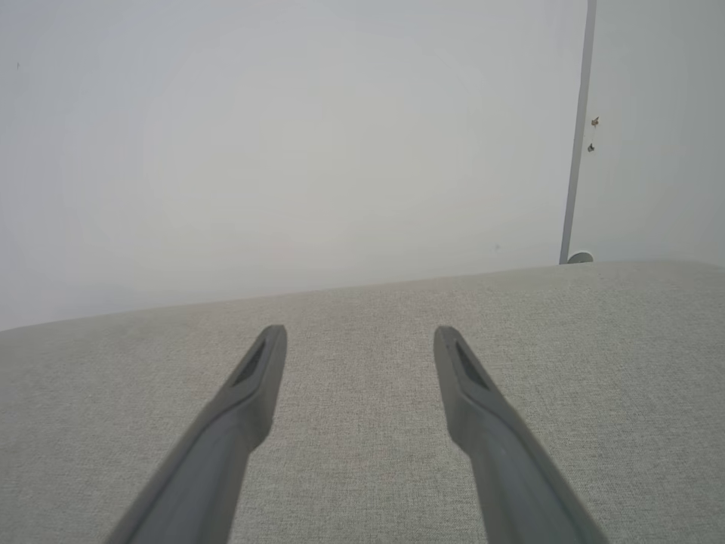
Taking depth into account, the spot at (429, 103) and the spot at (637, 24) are 12.3 inches apart.
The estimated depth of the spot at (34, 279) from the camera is 26.8 inches.
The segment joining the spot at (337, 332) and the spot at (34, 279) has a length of 26.5 inches.
